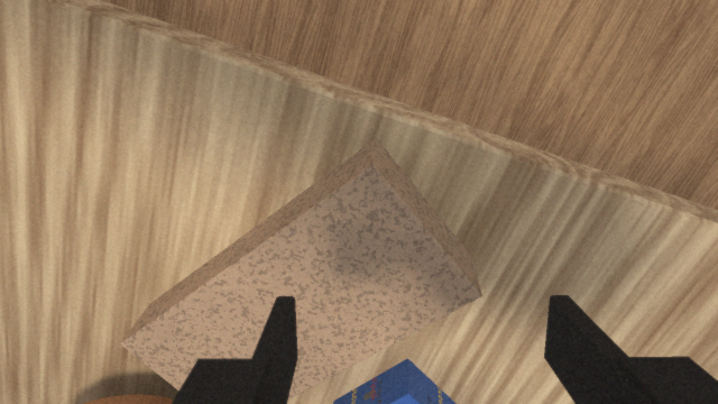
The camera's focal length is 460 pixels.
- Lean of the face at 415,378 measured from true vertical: 0 degrees
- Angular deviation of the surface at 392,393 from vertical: 0 degrees
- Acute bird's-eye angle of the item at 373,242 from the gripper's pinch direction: 38 degrees
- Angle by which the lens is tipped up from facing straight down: 27 degrees
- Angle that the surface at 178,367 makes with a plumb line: 90 degrees
